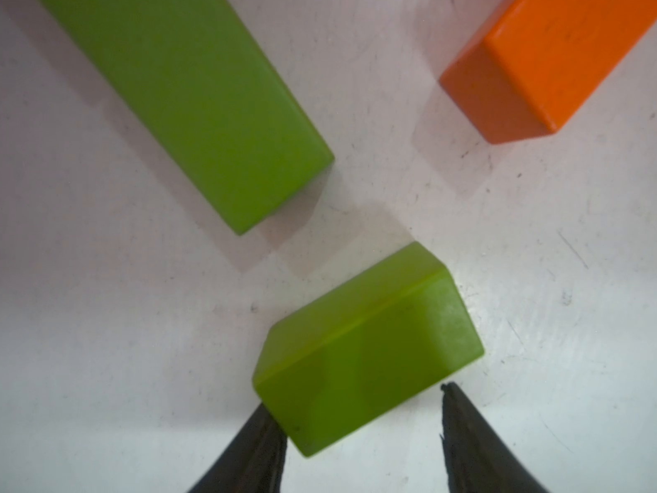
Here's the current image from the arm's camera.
tcp to the green block at 174,50 along the approach axis, how far

0.007 m

In the end effector's frame, where vertically is the green block at 174,50 compared with the gripper's line of pointing?
[A] down 0.095 m
[B] up 0.095 m

B

Relative to the gripper, how far over to the left or right is the green block at 174,50?
[A] left 0.040 m
[B] right 0.040 m

A

